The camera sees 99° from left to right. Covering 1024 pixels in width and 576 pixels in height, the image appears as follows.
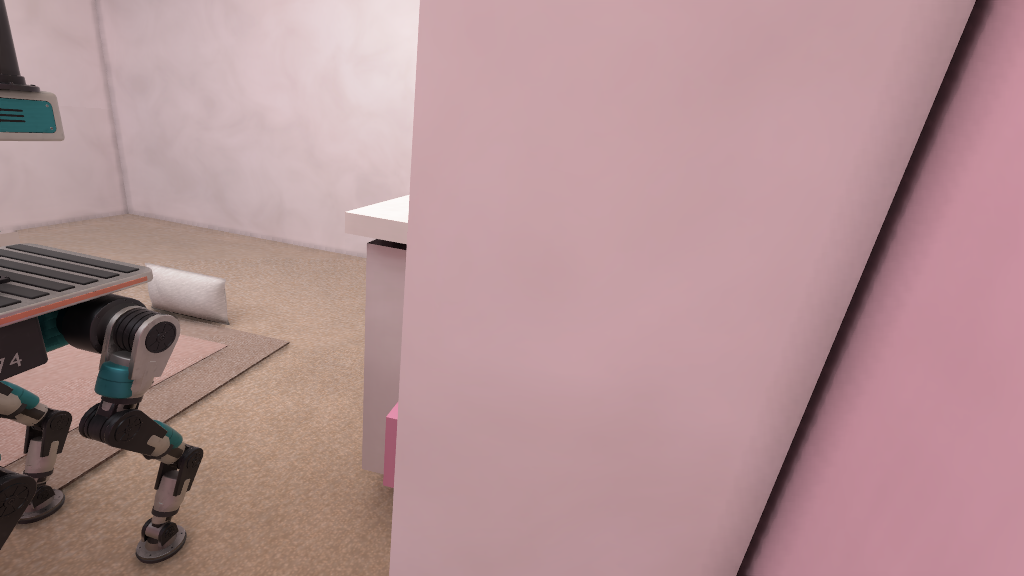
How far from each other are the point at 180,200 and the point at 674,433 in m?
4.503

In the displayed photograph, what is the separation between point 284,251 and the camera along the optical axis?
3.434 m

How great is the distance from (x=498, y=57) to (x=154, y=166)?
4.522 meters

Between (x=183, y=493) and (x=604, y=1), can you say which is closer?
(x=604, y=1)

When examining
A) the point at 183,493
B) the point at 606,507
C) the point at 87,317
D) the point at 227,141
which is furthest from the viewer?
the point at 227,141

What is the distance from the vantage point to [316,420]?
164.8cm

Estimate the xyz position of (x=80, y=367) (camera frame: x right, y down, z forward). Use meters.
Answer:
(-1.687, 0.311, 1.724)

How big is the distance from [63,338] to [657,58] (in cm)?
123.0

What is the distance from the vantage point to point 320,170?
3.384 m

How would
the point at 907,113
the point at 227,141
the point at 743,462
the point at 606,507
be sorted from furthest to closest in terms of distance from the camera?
the point at 227,141
the point at 606,507
the point at 743,462
the point at 907,113

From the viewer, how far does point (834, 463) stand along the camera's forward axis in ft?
1.074

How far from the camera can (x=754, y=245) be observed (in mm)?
329

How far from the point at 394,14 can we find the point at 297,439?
2.742 m

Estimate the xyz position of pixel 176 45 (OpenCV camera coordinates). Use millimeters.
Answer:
(-2506, -1812, 3294)

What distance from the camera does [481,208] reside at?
1.179ft

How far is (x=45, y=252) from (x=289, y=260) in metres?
2.363

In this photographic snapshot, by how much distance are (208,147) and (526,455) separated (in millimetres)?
4120

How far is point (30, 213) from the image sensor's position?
316.3 cm

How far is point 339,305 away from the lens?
263.1cm

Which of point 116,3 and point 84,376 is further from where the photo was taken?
point 116,3

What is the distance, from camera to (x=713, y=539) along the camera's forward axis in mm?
415

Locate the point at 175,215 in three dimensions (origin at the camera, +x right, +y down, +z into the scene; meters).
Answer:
(-2.867, -0.618, 3.756)

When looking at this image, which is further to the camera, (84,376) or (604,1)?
(84,376)
